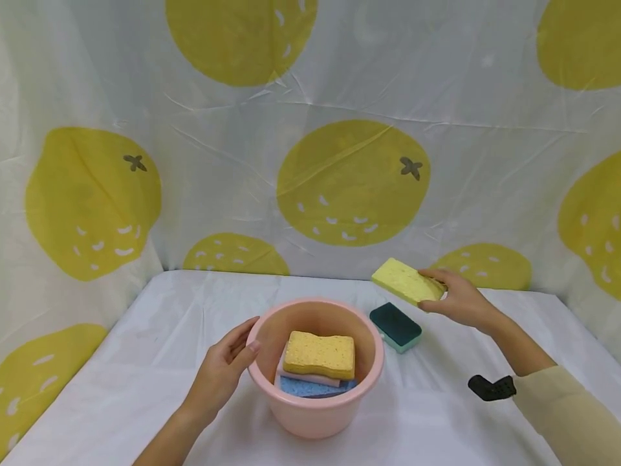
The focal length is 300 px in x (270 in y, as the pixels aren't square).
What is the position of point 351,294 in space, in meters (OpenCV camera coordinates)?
(0.100, 0.164, 0.733)

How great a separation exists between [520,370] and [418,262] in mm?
356

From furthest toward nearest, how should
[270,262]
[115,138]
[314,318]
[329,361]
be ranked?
[270,262], [115,138], [314,318], [329,361]

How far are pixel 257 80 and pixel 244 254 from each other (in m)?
0.433

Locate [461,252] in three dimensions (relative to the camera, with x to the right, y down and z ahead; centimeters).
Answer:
(36.5, 5.4, 73.6)

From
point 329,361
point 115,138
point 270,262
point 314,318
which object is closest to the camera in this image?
point 329,361

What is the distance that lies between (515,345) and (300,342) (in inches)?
12.18

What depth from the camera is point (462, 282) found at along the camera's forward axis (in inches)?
19.62

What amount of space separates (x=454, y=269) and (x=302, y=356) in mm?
478

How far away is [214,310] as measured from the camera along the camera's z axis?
2.270 ft

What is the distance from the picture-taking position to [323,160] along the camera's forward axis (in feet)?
2.049

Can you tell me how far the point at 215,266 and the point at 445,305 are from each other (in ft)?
1.848

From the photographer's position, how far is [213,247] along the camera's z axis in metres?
0.765

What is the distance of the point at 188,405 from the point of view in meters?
0.382

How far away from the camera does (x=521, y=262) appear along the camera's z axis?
72.7 centimetres

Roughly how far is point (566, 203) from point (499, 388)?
0.478 meters

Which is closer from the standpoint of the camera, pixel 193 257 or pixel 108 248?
pixel 108 248

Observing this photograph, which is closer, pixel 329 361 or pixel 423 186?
pixel 329 361

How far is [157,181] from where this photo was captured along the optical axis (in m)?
0.695

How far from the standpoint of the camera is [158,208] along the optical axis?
0.721m

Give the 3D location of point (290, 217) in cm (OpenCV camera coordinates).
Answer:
(-4.6, -3.9, 70.2)

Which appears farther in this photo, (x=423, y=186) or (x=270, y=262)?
(x=270, y=262)

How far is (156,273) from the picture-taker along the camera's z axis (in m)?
0.780
